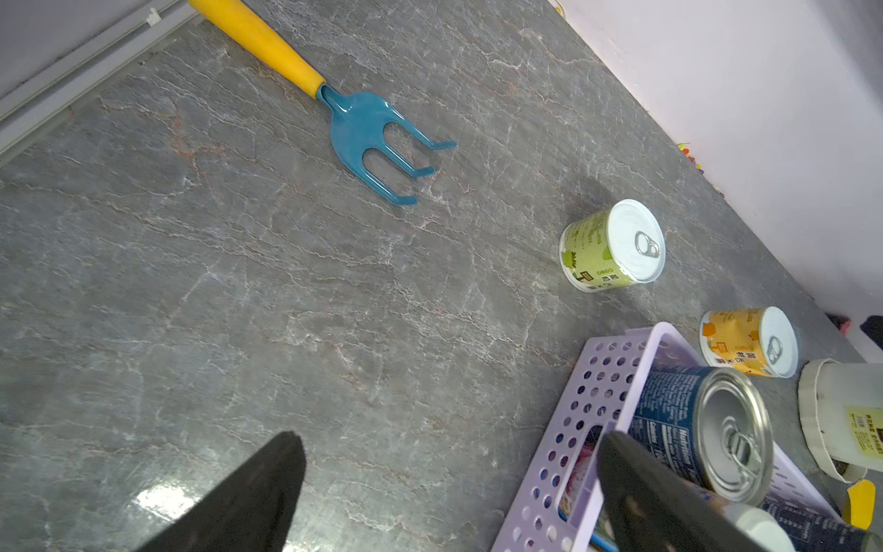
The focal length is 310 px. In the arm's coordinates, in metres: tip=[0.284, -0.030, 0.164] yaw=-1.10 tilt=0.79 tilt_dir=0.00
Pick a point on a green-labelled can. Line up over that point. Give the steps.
Green-labelled can: pixel (611, 248)
Going straight down, the gripper lands at: (360, 388)
Offset right in the picture ≈ 0.200 m
Offset up in the picture ≈ 0.107 m
Picture right, in the arm's axes = (cos(yaw), sin(yaw)) = (cos(-1.10), sin(-1.10)) = (0.454, -0.891)
Picture up, in the arm's axes = (-sin(yaw), cos(yaw)) = (0.891, 0.454)
Move = offset right × picture right + offset up × picture up = 0.200 × (0.454, -0.891) + 0.107 × (0.891, 0.454) = (0.186, -0.130) m
Target = tip + move = (0.284, -0.030) + (0.186, -0.130) = (0.470, -0.160) m
Distance to move = √(0.186² + (-0.130)²) = 0.227 m
Lined up before moving (within 0.02 m)? 0.227 ≥ 0.02, so no
